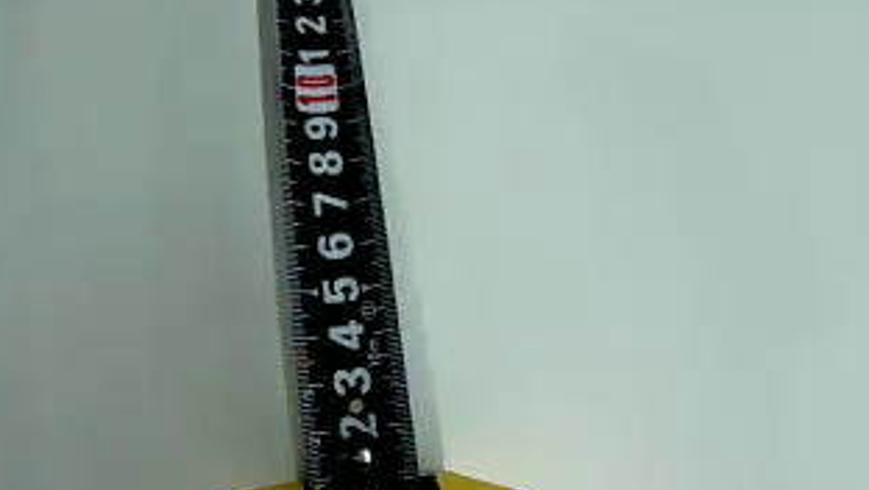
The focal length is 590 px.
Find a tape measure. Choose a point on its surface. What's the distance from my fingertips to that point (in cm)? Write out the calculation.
Where the fingertips would meet: pixel (391, 455), depth ≈ 12.5 cm
Tape measure: pixel (343, 329), depth ≈ 11.8 cm
Ahead = object depth − fingertip depth = 11.8 − 12.5 = -0.7 cm
Right of the fingertips ≈ -1.0 cm
Down from the fingertips ≈ -3.2 cm
Distance = √(ahead² + right² + down²) = √((-0.7)² + (-1.0)² + (-3.2)²) = 3.4 cm
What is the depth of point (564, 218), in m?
0.14
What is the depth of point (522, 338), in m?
0.13
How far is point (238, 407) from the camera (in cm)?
12.9
